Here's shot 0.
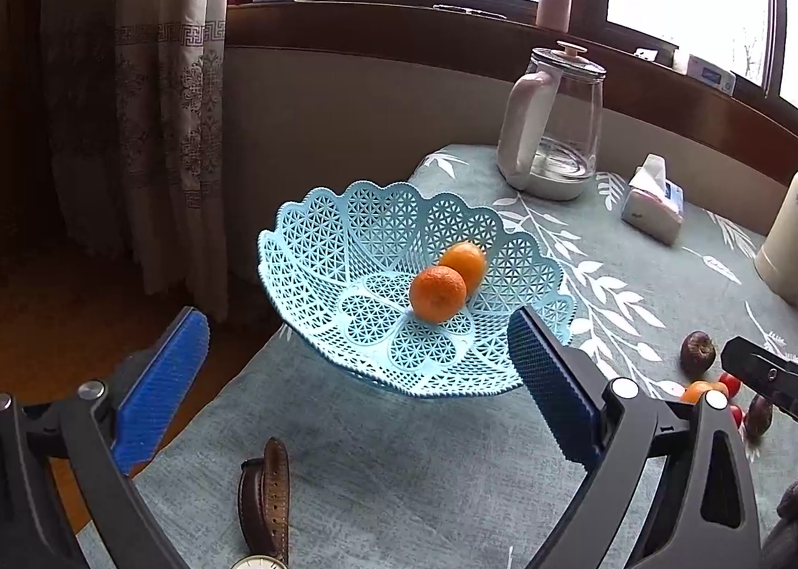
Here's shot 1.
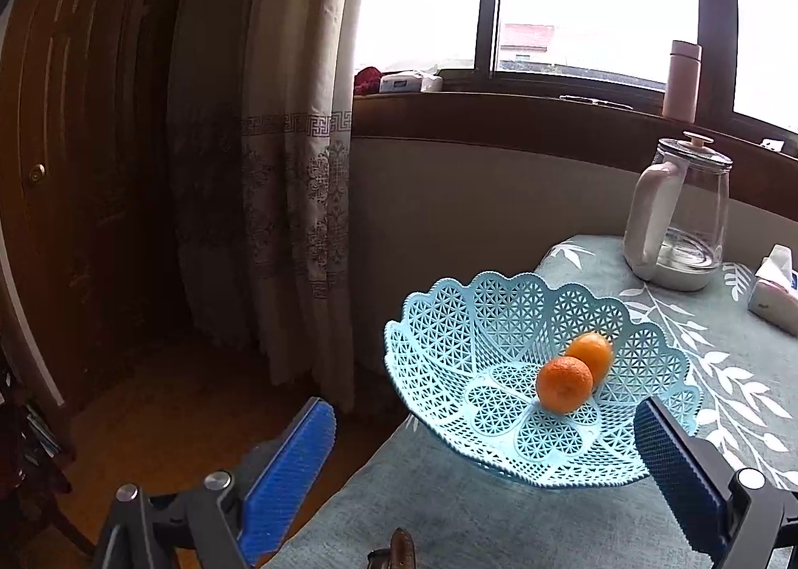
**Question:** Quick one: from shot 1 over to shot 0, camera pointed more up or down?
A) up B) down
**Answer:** B)

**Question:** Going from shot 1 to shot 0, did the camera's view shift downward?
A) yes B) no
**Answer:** A)

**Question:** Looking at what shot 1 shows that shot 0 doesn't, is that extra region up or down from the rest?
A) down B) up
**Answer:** B)

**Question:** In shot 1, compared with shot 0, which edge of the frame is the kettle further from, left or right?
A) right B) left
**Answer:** B)

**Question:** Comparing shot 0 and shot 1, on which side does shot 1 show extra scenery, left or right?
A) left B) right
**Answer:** A)

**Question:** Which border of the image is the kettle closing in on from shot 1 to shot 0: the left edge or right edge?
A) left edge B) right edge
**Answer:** A)

